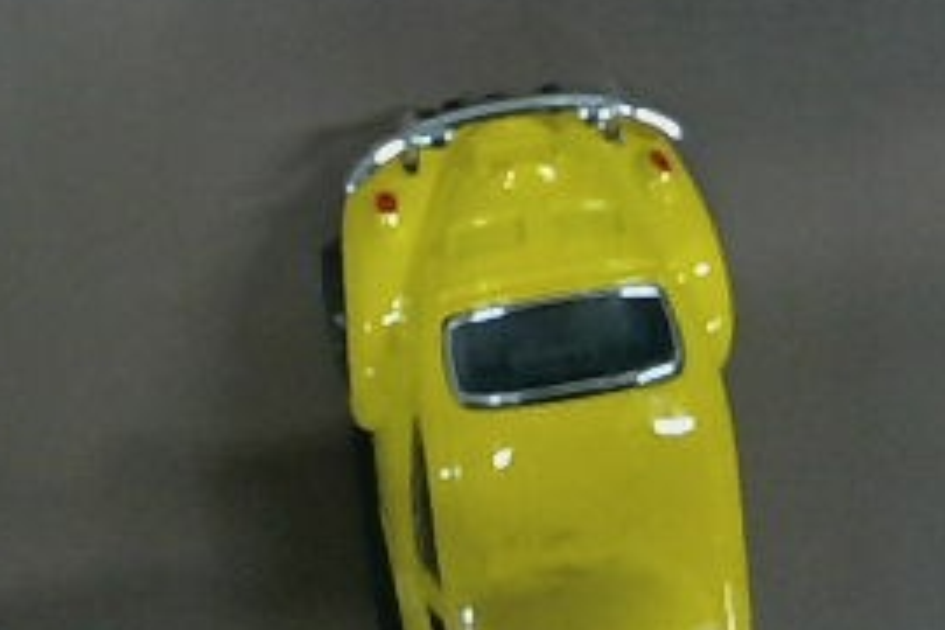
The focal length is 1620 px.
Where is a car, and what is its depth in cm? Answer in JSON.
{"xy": [530, 271], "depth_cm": 18.4}
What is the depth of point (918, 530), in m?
0.225
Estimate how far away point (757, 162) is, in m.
0.211
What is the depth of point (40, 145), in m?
0.201
